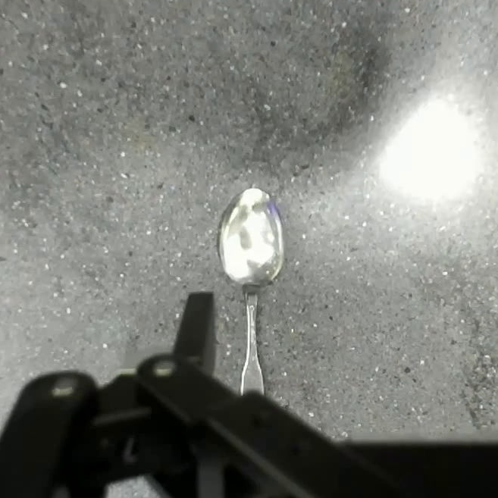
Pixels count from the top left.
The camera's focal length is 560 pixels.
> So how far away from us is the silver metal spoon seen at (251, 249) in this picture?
327 millimetres.
